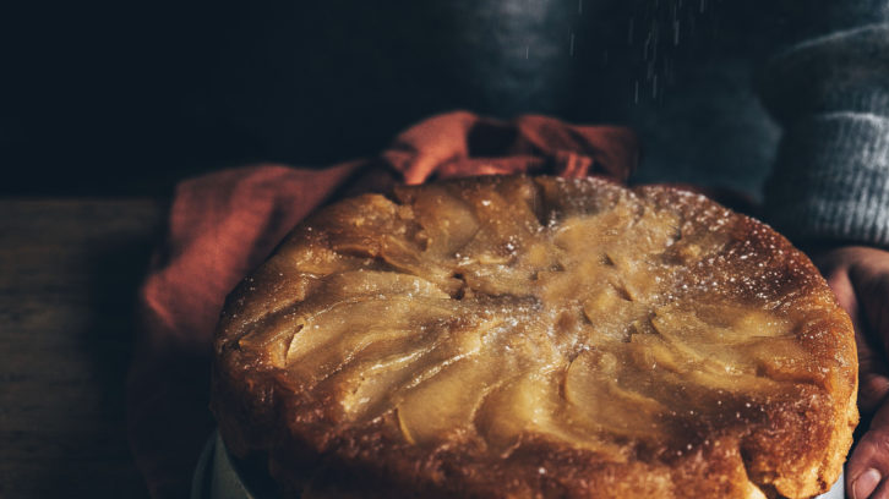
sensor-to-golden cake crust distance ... 20.1 inches.
